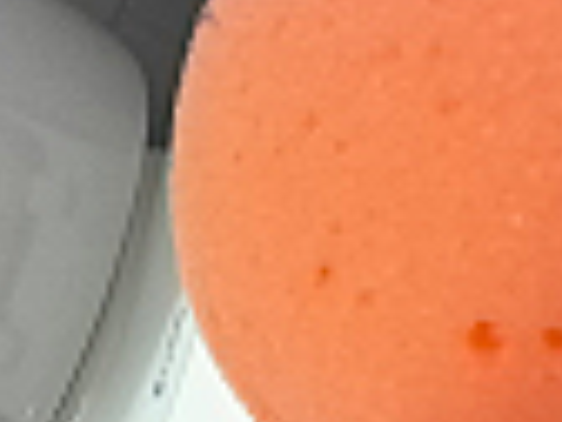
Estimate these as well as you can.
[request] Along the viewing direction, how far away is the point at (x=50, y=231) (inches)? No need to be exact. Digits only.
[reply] 13
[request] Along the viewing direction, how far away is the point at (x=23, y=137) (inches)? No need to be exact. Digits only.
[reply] 13
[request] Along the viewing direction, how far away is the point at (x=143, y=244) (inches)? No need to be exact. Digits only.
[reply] 14
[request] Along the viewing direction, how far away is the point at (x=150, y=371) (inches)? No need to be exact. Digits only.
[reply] 13
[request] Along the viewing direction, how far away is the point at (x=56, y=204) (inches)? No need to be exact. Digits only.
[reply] 13
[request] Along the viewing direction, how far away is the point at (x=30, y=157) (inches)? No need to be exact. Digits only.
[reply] 13
